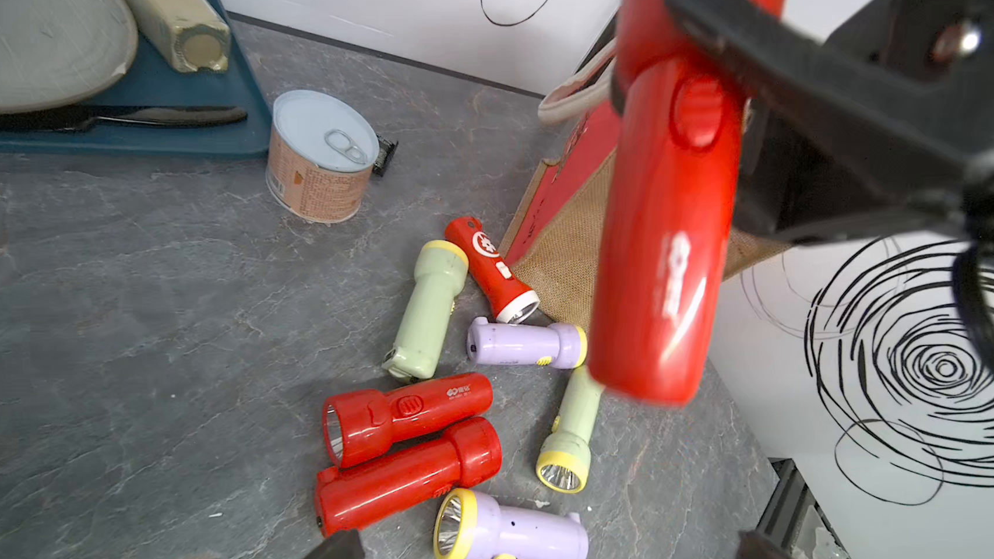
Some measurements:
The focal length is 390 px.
- Seen from the wrist camera, if the arm fetches the pale green flashlight located at x=410, y=363 and brings it back to the gripper's starting point, is the trip out a move to the left?
- Yes
- If horizontal pixel positions are counted from the image's right edge, is the pale green flashlight located at x=410, y=363's value smaller or larger than the gripper's?
- Larger
- Which half of the photo, left or right, would you crop off to keep the white-lidded tin located at x=325, y=141?
- Right
- If the robot kept only the left half of the image, would the white-lidded tin located at x=325, y=141 still be visible?
- Yes
